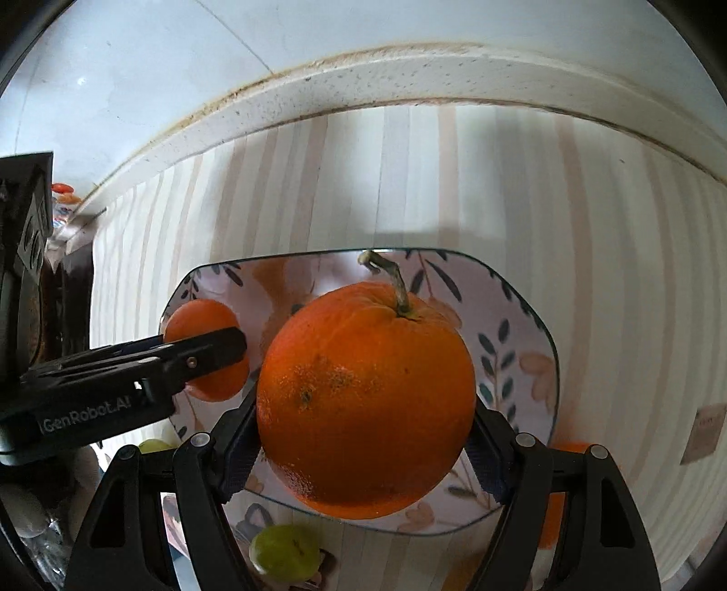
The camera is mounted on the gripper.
estimated 3D distance, pixel (370, 292) to pixel (252, 325):
12.0 cm
range pixel (582, 427) to pixel (159, 320):
36.8 cm
range to pixel (156, 132):
19.1 cm
distance from pixel (308, 97) to pixel (156, 132):
18.0 cm
depth at pixel (582, 427):
12.1 cm
pixel (326, 183) distance from lens:
18.0 cm
